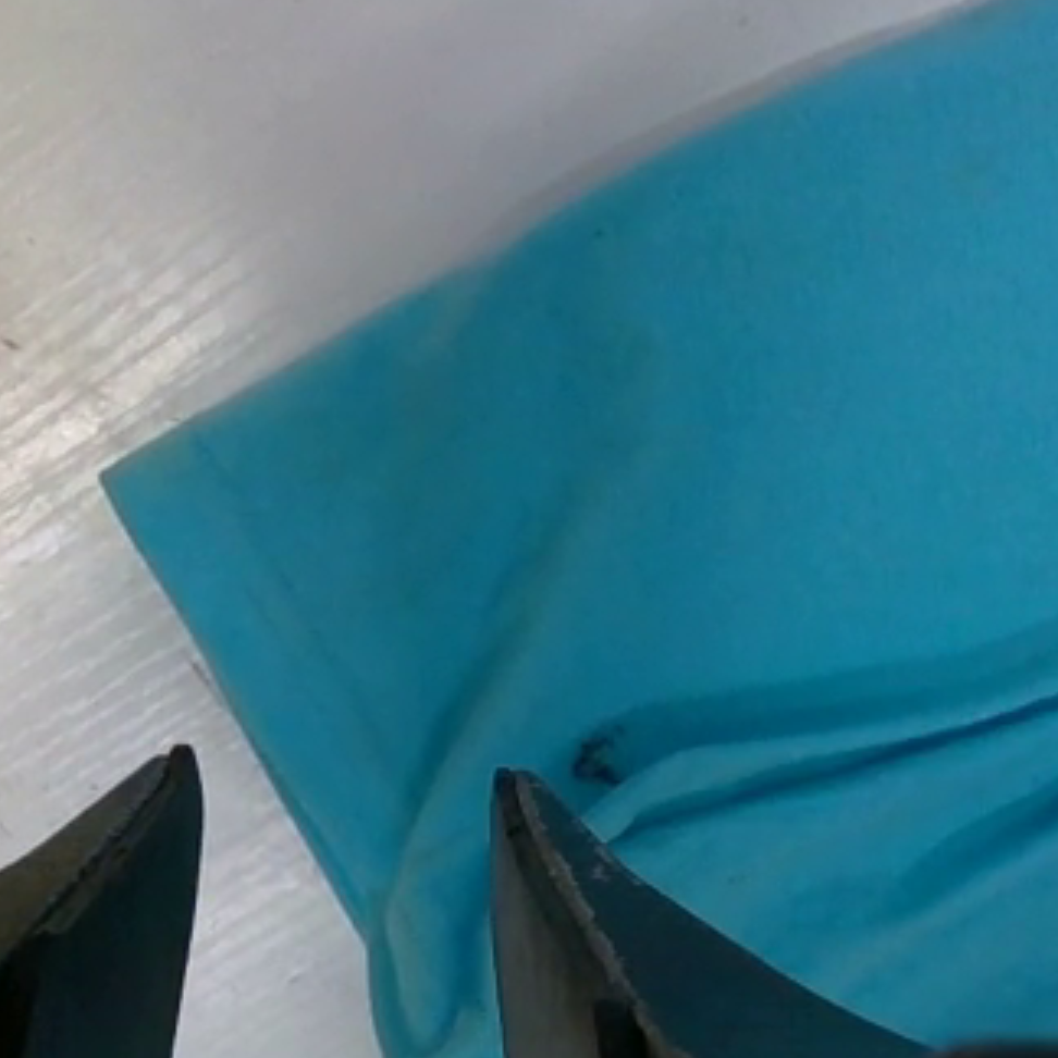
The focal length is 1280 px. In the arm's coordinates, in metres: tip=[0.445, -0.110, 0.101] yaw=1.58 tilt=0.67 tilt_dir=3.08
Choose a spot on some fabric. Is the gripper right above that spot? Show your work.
Fabric: at (915, 501)
Spot straight below the gripper: (336, 645)
Offset right in the image ≈ 0.104 m
Offset up in the image ≈ 0.027 m
Image right, in the arm's axes = (cos(yaw), sin(yaw)) = (cos(1.58), sin(1.58)) = (-0.009, 1.000)
Image up, in the arm's axes = (-sin(yaw), cos(yaw)) = (-1.000, -0.009)
Move = offset right × image right + offset up × image up = 0.104 × (-0.009, 1.000) + 0.027 × (-1.000, -0.009) = (-0.028, 0.104) m
Target = tip + move = (0.445, -0.110) + (-0.028, 0.104) = (0.417, -0.006) m
Distance to move = √((-0.028)² + 0.104²) = 0.108 m
Lined up (within 0.02 m)? 0.108 ≥ 0.02, so no
